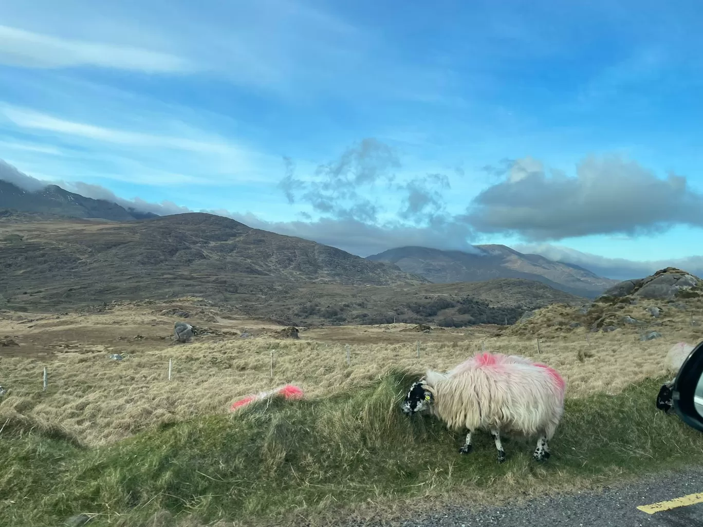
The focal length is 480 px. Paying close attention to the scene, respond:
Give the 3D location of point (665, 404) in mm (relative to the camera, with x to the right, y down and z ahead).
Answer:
(5584, 2506, 8617)

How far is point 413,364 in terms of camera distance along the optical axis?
26.4 m

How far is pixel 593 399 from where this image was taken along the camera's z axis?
30.7 ft

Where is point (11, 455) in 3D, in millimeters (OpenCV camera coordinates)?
(-3965, 2239, 5656)

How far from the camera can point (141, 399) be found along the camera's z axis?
19.3m

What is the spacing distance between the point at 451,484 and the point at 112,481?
3.95 m

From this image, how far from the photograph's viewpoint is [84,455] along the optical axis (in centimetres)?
627

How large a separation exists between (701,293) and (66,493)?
51.2 meters

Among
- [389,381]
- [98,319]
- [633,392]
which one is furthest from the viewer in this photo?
[98,319]

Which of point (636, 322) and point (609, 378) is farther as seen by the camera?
point (636, 322)

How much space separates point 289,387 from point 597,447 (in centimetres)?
522

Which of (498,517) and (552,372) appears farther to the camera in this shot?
(552,372)

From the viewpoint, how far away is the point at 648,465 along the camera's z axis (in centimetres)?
698

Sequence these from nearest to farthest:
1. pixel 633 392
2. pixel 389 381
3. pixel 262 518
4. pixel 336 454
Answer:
1. pixel 262 518
2. pixel 336 454
3. pixel 389 381
4. pixel 633 392

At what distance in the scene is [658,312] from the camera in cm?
3953

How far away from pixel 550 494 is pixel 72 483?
18.4ft

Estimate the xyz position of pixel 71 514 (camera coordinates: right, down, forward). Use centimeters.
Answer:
(-287, 258, 497)

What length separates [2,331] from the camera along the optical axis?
51719mm

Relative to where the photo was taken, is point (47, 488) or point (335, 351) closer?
point (47, 488)

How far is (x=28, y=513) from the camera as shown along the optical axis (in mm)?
4840

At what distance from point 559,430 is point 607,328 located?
34065 mm

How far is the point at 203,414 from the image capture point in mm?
9406

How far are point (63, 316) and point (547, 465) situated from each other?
267 feet
